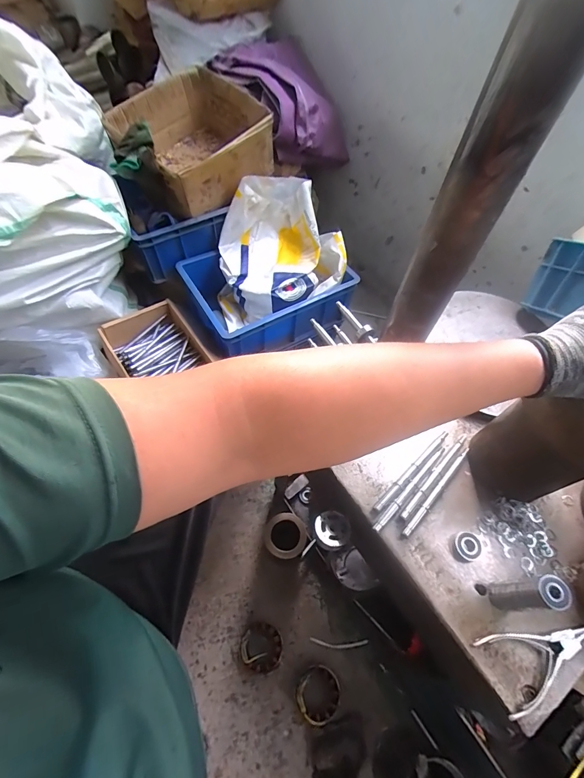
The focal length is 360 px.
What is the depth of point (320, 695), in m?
0.67
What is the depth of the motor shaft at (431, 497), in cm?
49.2
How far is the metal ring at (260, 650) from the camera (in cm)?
73.5
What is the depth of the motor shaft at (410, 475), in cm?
50.4
